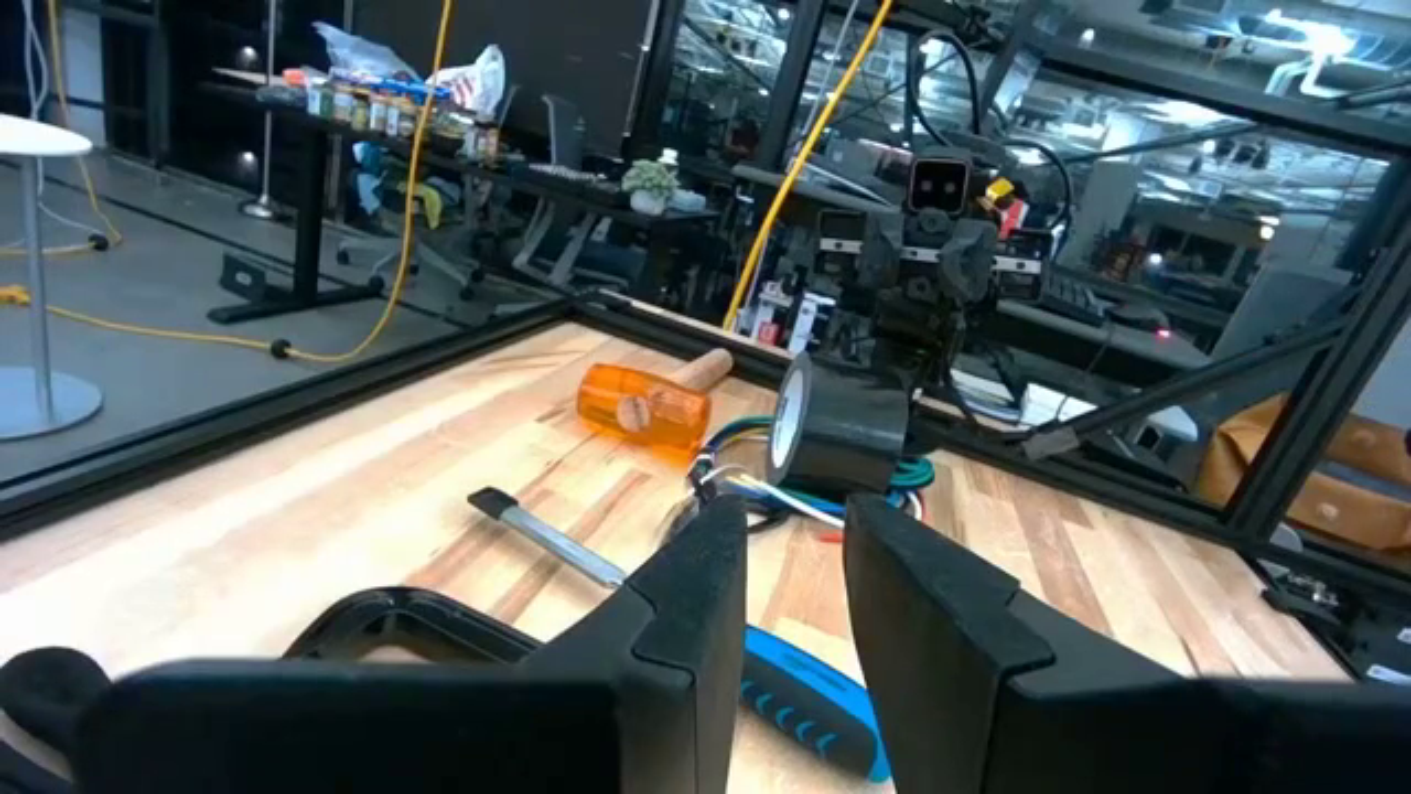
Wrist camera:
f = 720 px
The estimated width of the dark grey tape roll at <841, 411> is 10.2cm.
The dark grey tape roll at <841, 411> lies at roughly 50.8cm from the camera.
